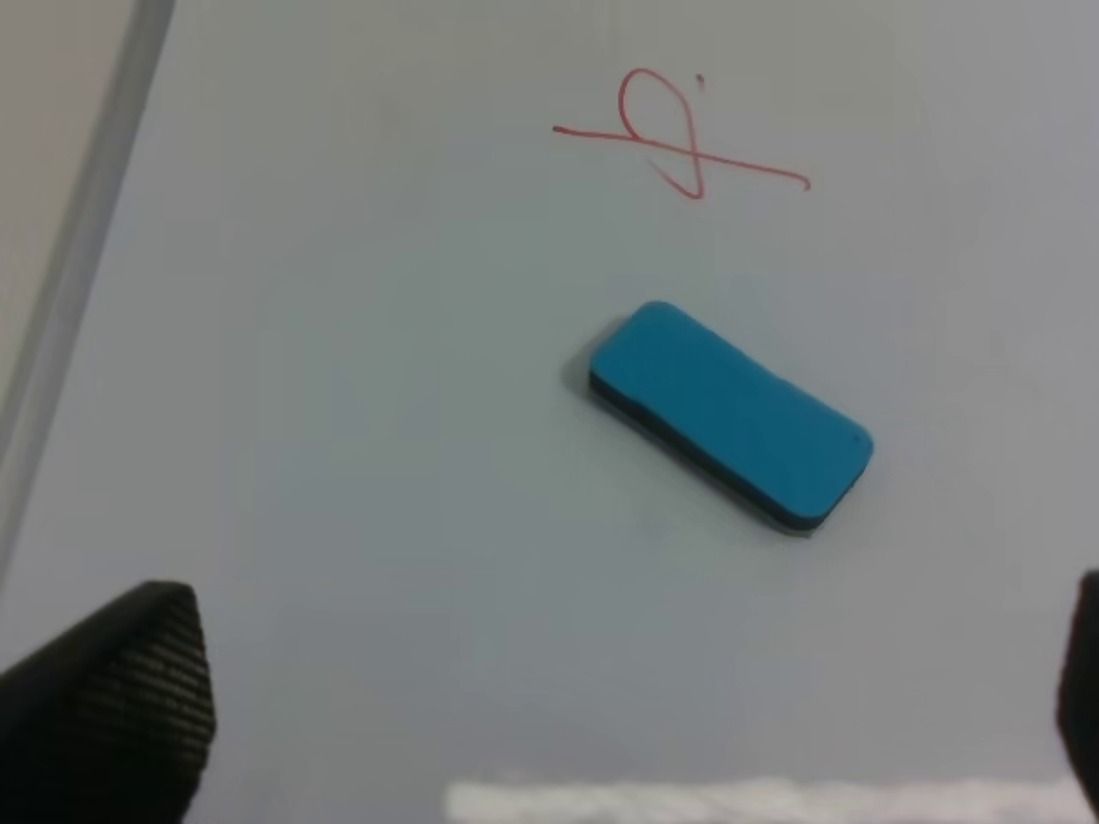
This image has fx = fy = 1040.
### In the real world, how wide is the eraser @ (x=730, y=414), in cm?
4.6

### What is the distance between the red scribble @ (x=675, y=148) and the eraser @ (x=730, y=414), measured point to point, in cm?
14.1

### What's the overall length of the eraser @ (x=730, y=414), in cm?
10.7

